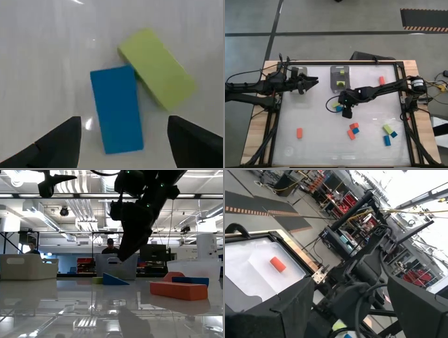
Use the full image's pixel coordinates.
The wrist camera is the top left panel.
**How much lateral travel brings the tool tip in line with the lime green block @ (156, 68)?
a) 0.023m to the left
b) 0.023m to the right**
b

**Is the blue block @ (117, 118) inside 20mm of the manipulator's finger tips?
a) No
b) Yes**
a

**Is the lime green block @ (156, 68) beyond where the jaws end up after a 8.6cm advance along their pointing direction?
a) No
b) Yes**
a

